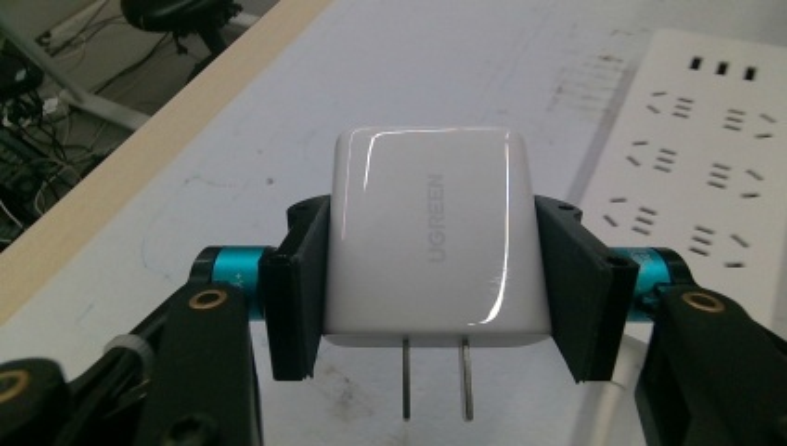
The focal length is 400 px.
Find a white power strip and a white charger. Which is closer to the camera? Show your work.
White power strip: pixel (687, 192), depth ≈ 20.2 cm
White charger: pixel (435, 270), depth ≈ 9.2 cm
Comparison: 9.2 < 20.2
Closer: white charger
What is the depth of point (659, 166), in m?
0.212
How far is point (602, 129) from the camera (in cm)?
26.6
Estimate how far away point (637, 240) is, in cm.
19.2
